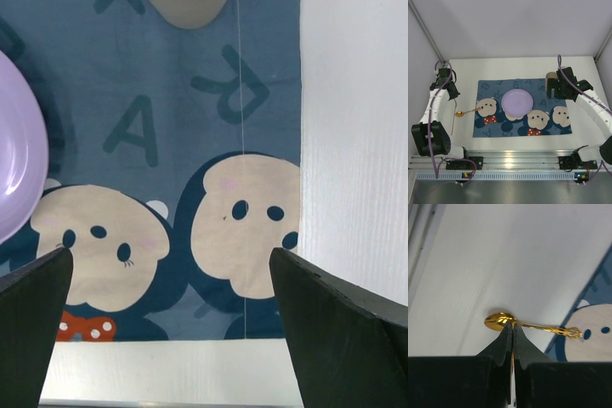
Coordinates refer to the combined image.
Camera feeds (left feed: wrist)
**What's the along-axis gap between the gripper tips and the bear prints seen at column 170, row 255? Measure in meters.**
Roughly 0.091 meters.

